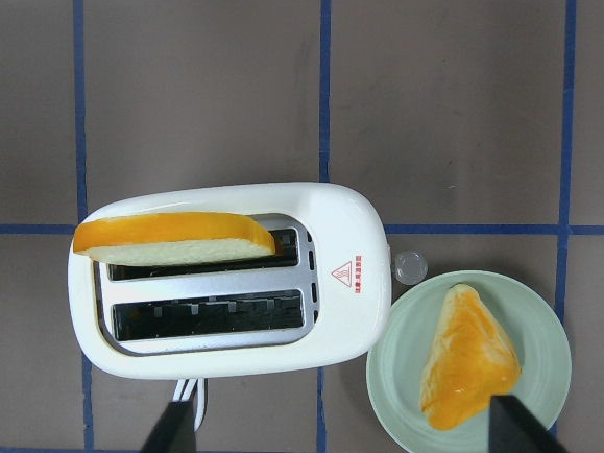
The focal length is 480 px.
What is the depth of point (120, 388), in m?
0.505
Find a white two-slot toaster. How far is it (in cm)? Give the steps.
Position in the image: (306, 306)
Endpoints: (68, 295), (390, 266)
Size in the image = √((390 - 68)² + (295 - 266)²) = 323 px
Real size ≈ 22.0 cm
Depth = focal length · real size / size in the image = 480 · 22.0 / 323 = 32.7 cm
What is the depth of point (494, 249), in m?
0.488
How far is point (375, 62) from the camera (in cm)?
47.4
